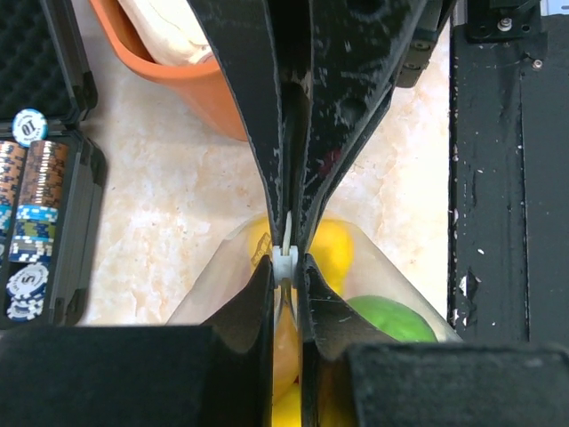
[INFO] the surface at (400, 116)/the surface at (407, 358) farther from lens: The surface at (400, 116)
[INFO] the surface at (300, 100)-the surface at (101, 306) closer to camera: The surface at (300, 100)
[INFO] d(the surface at (400, 116), the surface at (300, 100)): 32.0 cm
